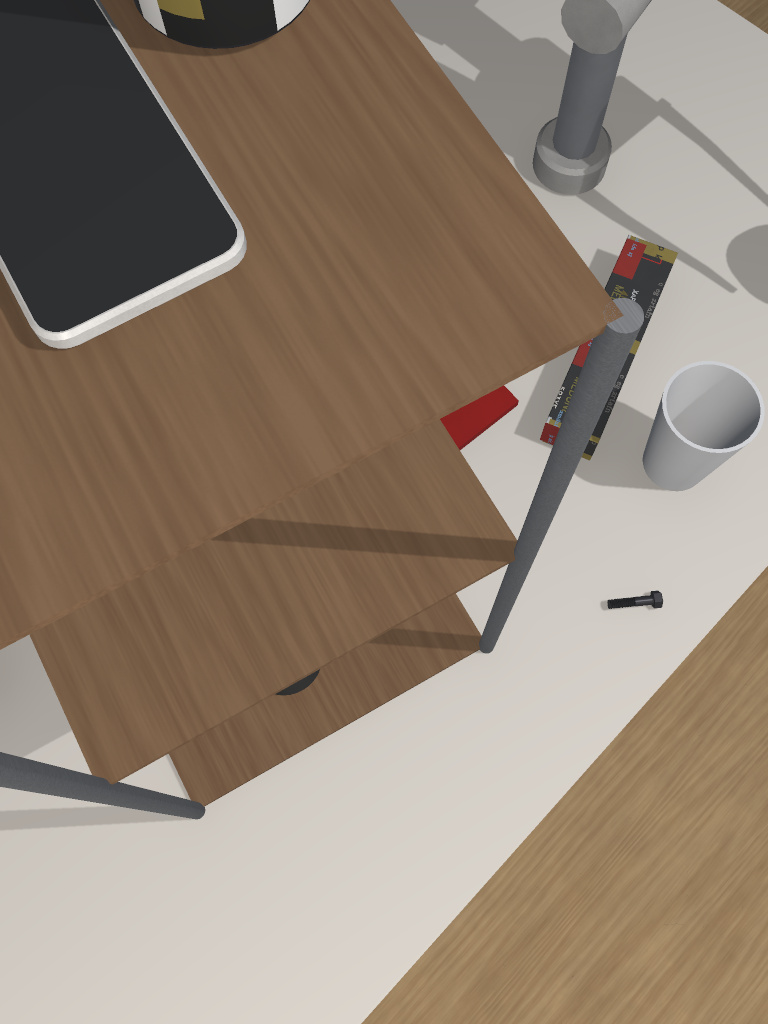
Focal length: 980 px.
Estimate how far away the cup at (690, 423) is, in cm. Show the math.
Actual size ≈ 11.2 cm
Edge pixels: (643, 462), (749, 378)
Apparent size = √((749 - 643)² + (462 - 378)²) = 135 px
Depth = focal length × actual size / apparent size = 980 × 11.2 / 135 = 81.3 cm
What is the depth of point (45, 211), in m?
0.306
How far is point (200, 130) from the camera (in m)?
0.326
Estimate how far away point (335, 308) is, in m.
0.303
